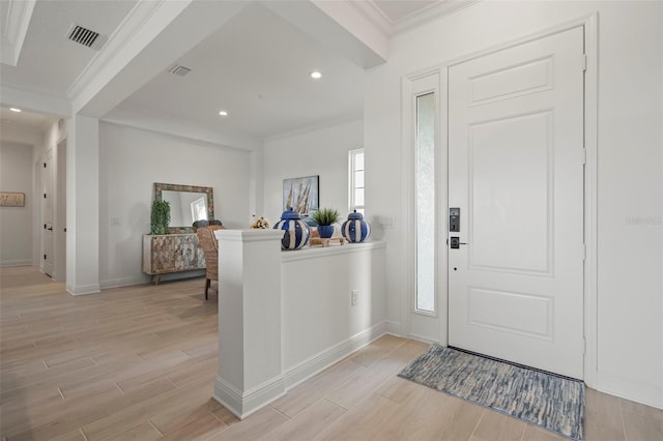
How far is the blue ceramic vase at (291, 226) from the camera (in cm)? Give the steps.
Edges: (283, 211), (300, 248)
True size ~ 28.6 cm
Size in pixels = sqrt((300 - 283)**2 + (248 - 211)**2) = 41 px
Focal length ~ 320 px
Depth = focal length * true size / size in pixels = 320 * 28.6 / 41 = 223.2 cm
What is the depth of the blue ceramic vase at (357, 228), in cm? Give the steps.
Edges: (356, 209), (356, 243)
True size ~ 30.7 cm
Size in pixels = 243 - 209 = 34 px
Depth = focal length * true size / size in pixels = 320 * 30.7 / 34 = 288.9 cm
